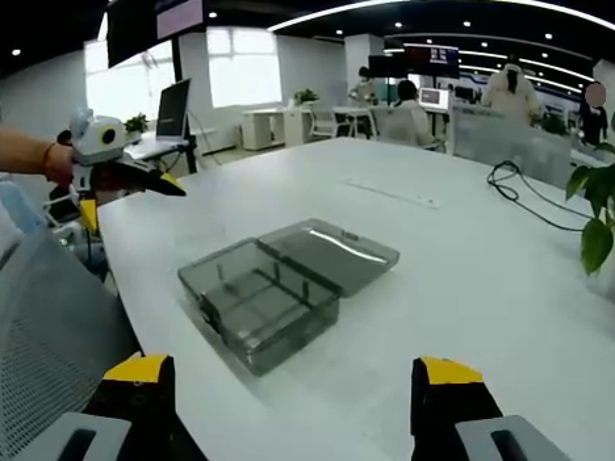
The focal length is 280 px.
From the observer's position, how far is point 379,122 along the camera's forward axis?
6.984 feet

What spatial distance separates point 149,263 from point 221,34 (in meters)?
5.737

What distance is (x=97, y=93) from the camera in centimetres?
327.8

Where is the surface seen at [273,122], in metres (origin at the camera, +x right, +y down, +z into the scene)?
(-0.618, -2.044, 4.961)

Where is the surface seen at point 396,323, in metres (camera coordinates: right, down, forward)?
(0.098, 0.101, 0.282)

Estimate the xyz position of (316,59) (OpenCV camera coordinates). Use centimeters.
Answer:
(24.9, -410.8, 578.2)

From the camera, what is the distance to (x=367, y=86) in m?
3.974

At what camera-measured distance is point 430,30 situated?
14.542 ft

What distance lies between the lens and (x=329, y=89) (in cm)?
626.0

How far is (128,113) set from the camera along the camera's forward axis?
375.2 centimetres

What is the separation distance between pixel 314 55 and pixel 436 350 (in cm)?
697.4

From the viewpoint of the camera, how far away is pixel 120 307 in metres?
0.319

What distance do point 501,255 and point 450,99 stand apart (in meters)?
2.524

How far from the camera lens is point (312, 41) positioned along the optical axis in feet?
18.164

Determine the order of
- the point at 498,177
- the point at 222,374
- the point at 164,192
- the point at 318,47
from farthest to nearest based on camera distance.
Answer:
the point at 318,47 → the point at 498,177 → the point at 164,192 → the point at 222,374

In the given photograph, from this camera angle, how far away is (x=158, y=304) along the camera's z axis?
0.319 m

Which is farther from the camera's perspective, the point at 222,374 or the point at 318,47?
the point at 318,47

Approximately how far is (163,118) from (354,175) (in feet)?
2.740

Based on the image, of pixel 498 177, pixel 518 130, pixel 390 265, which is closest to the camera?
pixel 390 265

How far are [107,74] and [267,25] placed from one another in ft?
11.217

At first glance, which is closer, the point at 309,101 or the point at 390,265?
the point at 390,265

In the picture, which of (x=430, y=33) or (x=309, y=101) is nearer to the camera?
(x=309, y=101)

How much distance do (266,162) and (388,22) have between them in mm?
5781
